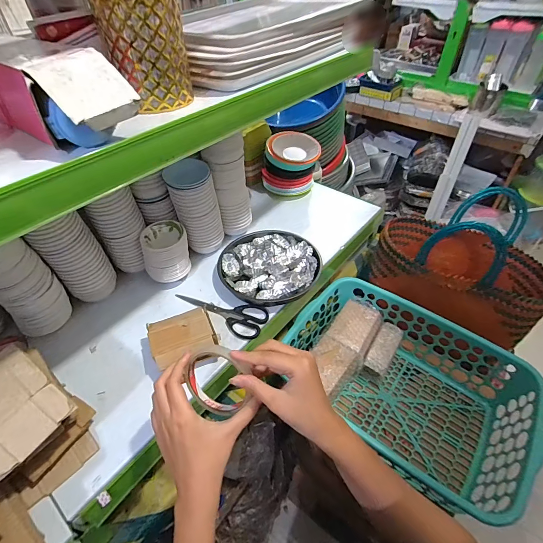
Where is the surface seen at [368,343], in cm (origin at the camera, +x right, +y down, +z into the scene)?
(22.2, 16.5, 75.1)

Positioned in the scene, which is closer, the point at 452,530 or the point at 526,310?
the point at 452,530

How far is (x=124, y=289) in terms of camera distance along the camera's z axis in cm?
67.3

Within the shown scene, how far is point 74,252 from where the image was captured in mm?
572

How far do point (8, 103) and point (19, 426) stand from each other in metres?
0.376

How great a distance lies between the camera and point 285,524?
4.087 ft

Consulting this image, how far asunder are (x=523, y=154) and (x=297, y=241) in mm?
1700

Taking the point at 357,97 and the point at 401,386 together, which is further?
the point at 357,97

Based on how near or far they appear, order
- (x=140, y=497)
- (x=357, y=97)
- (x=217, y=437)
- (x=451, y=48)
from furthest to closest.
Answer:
1. (x=357, y=97)
2. (x=451, y=48)
3. (x=140, y=497)
4. (x=217, y=437)

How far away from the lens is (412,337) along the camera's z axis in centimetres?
80.4

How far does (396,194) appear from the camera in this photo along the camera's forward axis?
213.9cm

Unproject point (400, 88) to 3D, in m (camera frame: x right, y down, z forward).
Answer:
(0.809, -1.150, 2.027)

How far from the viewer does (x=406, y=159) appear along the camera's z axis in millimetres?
2182

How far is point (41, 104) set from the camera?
0.993 ft

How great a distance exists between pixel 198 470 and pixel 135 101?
0.385m

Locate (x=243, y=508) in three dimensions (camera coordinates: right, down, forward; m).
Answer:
(-0.086, 0.708, 0.986)

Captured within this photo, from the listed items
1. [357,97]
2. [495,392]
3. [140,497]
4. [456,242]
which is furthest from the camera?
[357,97]

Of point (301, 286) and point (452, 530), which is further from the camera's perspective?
point (301, 286)

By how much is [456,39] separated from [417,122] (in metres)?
0.433

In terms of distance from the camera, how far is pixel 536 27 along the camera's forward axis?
1.577 m

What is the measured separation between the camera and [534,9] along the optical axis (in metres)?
1.525

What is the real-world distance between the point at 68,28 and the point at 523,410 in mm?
928

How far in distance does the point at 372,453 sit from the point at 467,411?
471 mm
